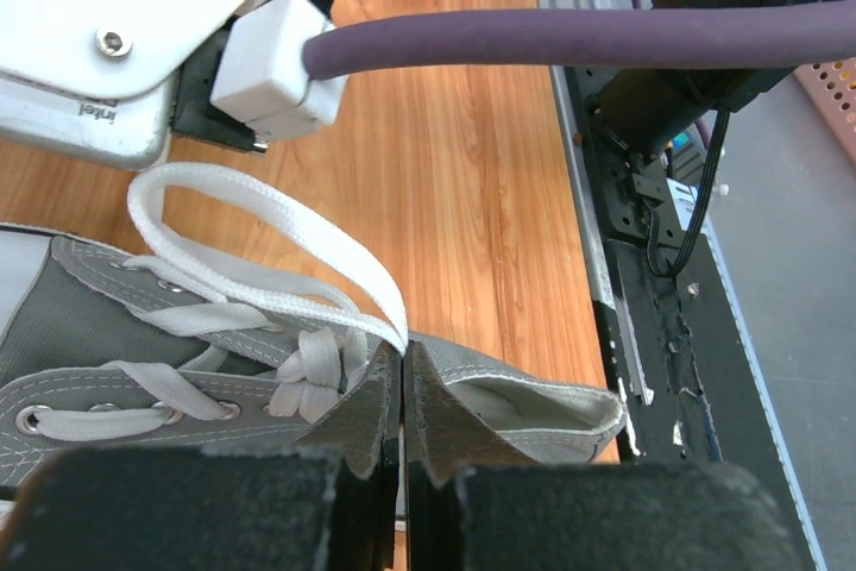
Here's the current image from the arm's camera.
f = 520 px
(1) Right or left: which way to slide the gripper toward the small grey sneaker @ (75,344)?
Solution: Left
